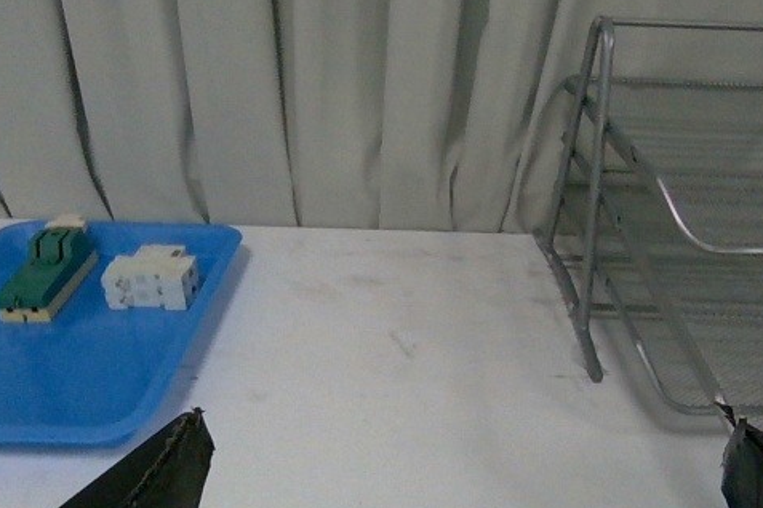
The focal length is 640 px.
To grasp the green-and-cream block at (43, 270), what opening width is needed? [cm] About 5.5 centimetres
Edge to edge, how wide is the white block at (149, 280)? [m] About 0.084 metres
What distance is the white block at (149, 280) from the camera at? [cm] About 56.6 centimetres
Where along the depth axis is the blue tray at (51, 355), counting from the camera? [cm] About 52.9 centimetres
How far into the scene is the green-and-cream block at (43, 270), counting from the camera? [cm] About 58.0 centimetres
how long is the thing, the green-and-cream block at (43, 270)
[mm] About 114 millimetres
